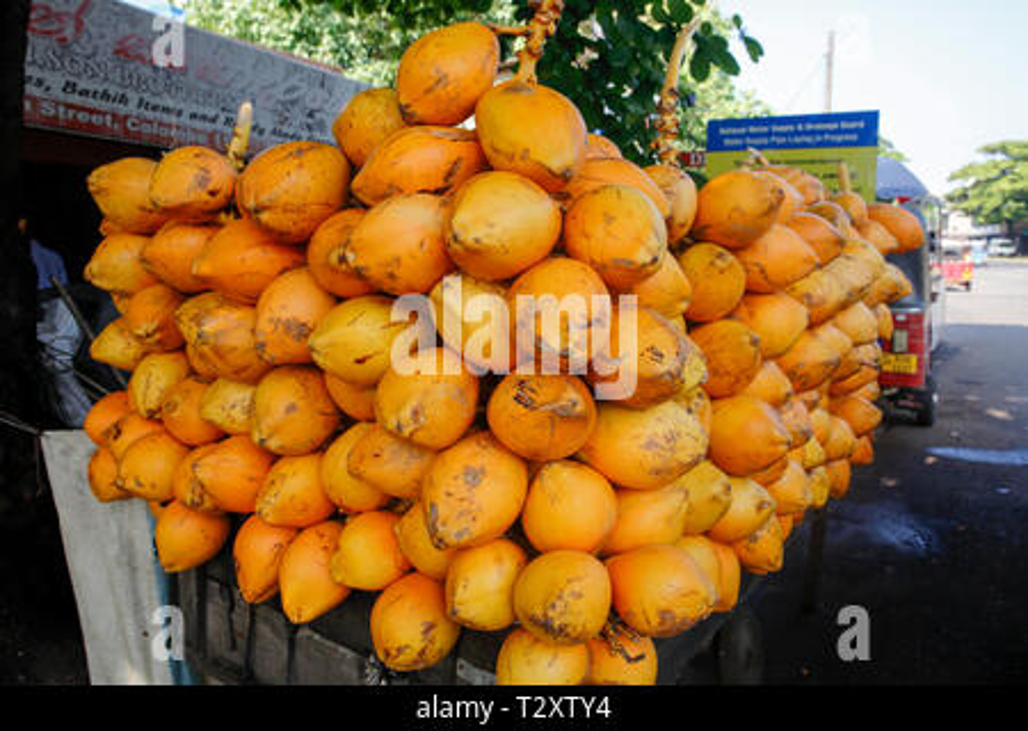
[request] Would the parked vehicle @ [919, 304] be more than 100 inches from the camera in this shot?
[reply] Yes.
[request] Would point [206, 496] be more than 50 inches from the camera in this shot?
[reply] Yes.
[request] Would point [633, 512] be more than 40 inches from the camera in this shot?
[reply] Yes.
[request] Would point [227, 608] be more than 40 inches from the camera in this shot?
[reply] Yes.
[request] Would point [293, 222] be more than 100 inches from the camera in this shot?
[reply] No.
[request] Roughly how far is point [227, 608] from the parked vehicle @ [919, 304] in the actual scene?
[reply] 4.336 meters.
